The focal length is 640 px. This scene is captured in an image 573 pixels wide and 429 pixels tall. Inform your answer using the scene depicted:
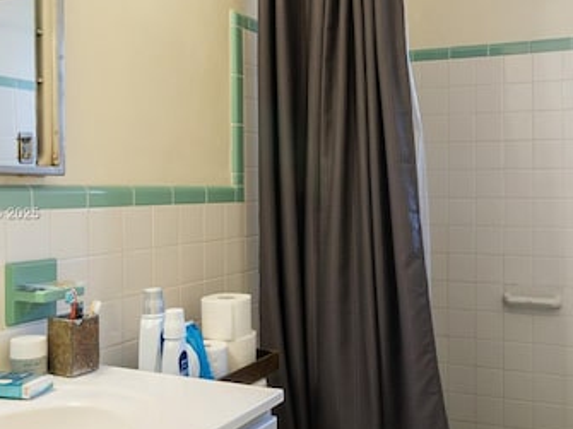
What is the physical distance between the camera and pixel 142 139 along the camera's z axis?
5.64ft

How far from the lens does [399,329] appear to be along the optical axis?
1.89 meters

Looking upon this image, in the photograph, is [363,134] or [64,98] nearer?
[64,98]

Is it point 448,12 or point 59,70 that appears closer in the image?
point 59,70

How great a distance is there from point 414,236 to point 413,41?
1.16m

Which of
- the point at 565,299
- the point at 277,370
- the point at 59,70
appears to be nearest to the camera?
the point at 59,70

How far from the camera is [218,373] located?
1.62 meters

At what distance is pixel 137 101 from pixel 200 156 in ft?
0.95

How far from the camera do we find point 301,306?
200 centimetres

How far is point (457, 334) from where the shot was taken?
2.63m

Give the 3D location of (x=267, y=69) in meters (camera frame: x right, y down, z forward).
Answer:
(-0.05, -0.45, 2.01)

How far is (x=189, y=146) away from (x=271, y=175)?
0.88 feet

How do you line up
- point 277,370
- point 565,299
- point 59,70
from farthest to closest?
point 565,299
point 277,370
point 59,70

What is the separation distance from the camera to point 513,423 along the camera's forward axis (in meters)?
2.52

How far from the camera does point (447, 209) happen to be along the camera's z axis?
104 inches

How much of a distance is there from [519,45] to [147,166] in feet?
5.13

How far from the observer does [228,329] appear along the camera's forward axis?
66.5 inches

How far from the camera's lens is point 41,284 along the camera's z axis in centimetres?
142

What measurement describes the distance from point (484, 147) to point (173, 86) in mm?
1327

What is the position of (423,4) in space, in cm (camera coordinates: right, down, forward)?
(58, -89, 266)

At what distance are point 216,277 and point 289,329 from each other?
0.91 feet

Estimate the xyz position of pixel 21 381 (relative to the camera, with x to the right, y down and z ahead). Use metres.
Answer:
(-0.47, 0.30, 1.23)

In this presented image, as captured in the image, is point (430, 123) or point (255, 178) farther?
point (430, 123)
